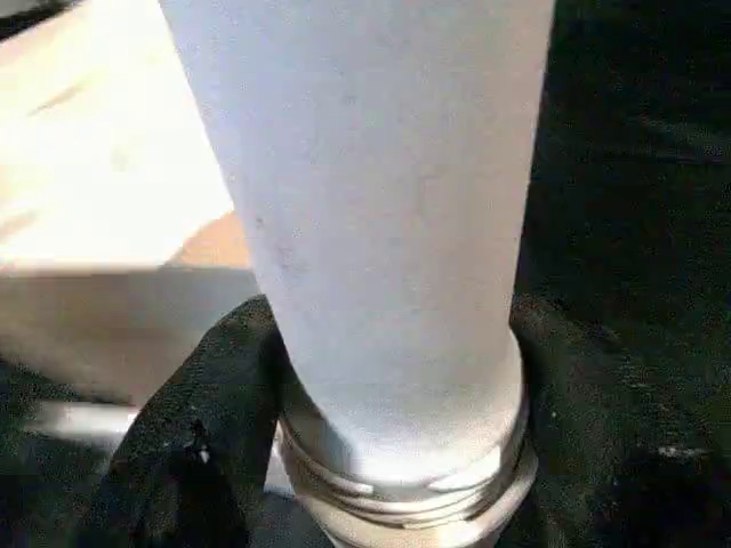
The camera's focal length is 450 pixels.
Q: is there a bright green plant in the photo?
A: no, there's no green plant in view.
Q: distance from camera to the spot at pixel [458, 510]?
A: about 0.086 m
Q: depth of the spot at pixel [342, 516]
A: about 0.088 m
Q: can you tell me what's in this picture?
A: a pale, smooth tube-like piece runs down into a light-coloured ringed collar, with dark gripper fingers on either side and a bright, blurry background on the left.
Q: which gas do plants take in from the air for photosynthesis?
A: carbon dioxide
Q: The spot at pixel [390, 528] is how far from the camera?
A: about 0.087 m
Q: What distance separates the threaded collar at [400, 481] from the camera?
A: about 0.085 m
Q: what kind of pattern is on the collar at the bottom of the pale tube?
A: it has raised rings or ridges running around it.
